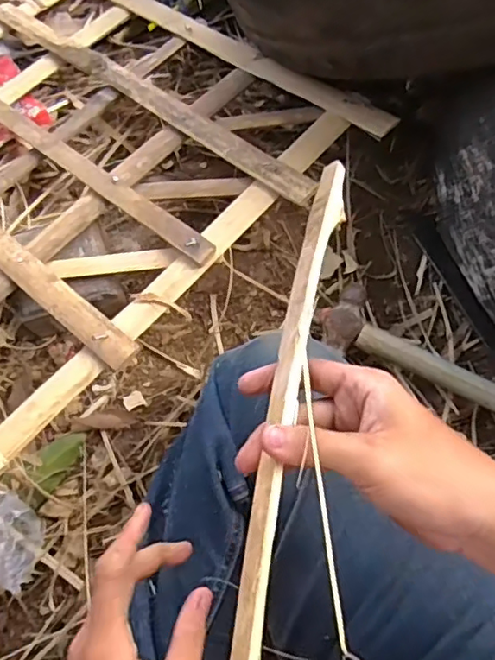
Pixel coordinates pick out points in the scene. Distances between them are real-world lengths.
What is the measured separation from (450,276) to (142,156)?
349 mm

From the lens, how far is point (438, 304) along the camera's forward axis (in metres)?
0.621

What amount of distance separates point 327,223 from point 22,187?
0.449 meters

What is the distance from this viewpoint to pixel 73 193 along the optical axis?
26.46 inches

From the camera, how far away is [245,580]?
293 mm

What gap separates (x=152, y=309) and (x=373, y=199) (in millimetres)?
294

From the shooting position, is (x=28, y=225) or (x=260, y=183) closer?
(x=260, y=183)

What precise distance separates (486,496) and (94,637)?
0.211 metres

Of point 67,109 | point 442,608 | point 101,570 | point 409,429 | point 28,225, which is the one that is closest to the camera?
point 409,429

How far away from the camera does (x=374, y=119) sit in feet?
1.903

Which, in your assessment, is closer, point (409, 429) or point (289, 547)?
point (409, 429)

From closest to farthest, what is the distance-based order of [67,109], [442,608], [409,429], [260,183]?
[409,429] < [442,608] < [260,183] < [67,109]

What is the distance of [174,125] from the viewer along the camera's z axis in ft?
2.006

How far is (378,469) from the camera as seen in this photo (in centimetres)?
27.5

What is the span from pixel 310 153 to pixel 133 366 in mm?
285

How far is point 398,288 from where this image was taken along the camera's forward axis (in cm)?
63.5

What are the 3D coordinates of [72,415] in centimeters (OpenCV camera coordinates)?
(-17.6, 8.6, 58.8)

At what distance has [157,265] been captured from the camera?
1.844ft

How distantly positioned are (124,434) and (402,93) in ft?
1.673

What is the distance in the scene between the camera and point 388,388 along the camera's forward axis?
1.003 feet

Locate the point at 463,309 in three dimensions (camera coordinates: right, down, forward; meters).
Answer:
(0.222, -0.021, 0.602)

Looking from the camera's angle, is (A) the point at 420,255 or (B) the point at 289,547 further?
(A) the point at 420,255

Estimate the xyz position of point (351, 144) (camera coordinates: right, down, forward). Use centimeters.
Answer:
(12.0, -21.5, 66.3)
